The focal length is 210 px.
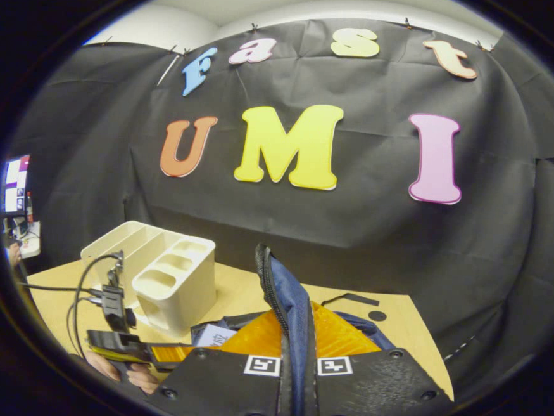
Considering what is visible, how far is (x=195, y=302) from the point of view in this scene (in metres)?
0.386

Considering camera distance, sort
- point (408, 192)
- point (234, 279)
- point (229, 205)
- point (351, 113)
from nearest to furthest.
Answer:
point (408, 192) < point (351, 113) < point (234, 279) < point (229, 205)

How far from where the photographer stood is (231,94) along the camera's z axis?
744 millimetres

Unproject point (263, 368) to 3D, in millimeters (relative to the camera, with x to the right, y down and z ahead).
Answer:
(-7, 67, 55)

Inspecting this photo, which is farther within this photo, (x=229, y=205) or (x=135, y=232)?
(x=229, y=205)

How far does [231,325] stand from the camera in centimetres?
35.5

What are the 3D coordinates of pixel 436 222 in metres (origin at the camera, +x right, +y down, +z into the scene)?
(0.449, 0.033, 0.462)

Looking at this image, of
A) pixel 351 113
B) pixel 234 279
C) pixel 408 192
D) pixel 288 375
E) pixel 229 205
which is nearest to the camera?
pixel 288 375

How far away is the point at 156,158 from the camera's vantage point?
2.981ft

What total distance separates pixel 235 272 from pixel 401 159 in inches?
27.10

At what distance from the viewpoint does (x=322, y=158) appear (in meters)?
0.606

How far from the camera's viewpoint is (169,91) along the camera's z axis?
35.60 inches

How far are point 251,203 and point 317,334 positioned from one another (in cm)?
63.1

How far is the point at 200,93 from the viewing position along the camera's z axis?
815 millimetres

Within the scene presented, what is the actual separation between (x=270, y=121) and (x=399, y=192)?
1.623 ft

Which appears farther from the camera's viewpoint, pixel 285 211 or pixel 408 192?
pixel 285 211

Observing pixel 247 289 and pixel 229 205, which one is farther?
pixel 229 205

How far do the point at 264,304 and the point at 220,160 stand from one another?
590 mm

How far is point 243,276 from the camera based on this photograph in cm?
69.0

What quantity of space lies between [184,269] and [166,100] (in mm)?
1074

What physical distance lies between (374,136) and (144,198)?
1.088m

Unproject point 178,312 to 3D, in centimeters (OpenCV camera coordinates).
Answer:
(-19.6, 21.8, 31.8)

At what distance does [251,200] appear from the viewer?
703 millimetres
